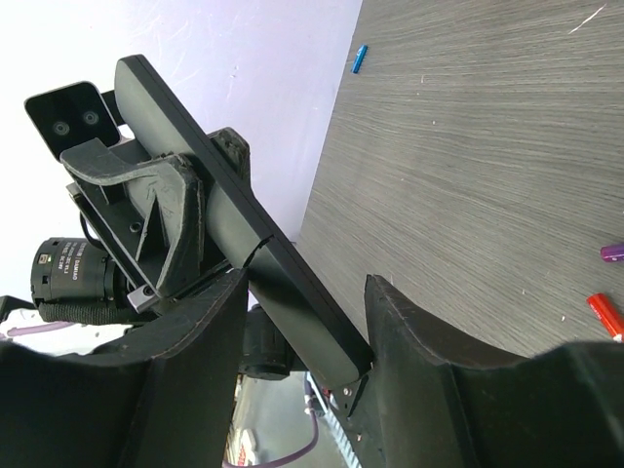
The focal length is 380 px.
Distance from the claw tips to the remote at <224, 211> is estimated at 41 mm.
